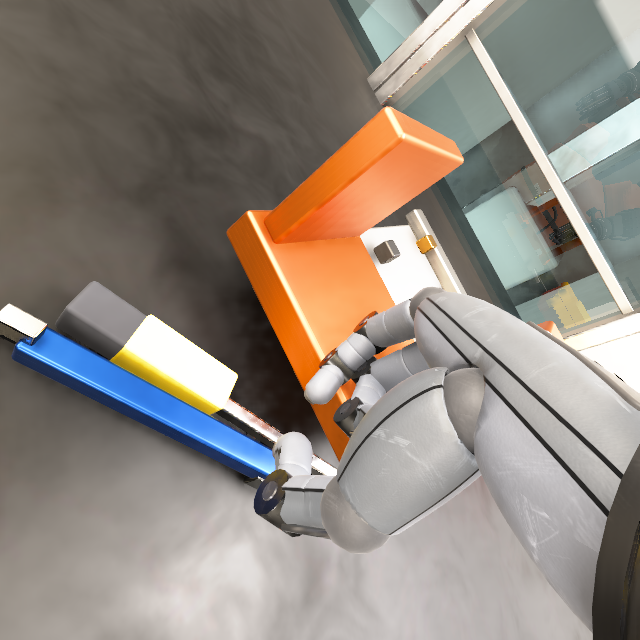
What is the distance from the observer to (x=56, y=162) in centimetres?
20.0

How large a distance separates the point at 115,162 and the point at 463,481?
25.0cm

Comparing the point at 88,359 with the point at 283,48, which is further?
the point at 283,48

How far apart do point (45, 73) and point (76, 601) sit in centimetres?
26.7

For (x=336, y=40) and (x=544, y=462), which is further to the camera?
(x=336, y=40)

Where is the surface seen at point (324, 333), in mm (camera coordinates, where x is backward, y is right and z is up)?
(-213, 3, -8)

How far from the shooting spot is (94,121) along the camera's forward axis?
228 millimetres

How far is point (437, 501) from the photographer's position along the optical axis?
0.259 ft

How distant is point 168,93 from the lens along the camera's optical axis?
28.7cm

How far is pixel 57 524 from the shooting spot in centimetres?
14.2

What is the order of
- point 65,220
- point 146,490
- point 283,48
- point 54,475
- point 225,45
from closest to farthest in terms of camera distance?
point 54,475 → point 146,490 → point 65,220 → point 225,45 → point 283,48

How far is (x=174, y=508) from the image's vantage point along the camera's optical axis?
0.17 metres

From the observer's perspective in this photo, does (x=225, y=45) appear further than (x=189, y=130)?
Yes

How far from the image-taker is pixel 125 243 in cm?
21.0

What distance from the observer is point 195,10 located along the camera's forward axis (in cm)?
36.4

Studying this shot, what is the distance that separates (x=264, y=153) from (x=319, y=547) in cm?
31.8

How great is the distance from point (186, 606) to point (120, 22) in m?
0.38

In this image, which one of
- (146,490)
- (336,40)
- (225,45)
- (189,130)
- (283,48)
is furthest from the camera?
(336,40)

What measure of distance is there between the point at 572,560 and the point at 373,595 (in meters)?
0.23

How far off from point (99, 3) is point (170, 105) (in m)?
0.08

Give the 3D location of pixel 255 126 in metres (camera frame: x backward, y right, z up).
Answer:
(-0.356, -0.061, 0.183)

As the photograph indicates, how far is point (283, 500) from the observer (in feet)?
0.35

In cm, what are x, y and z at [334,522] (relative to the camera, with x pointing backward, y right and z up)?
(-8.7, 0.3, -4.7)
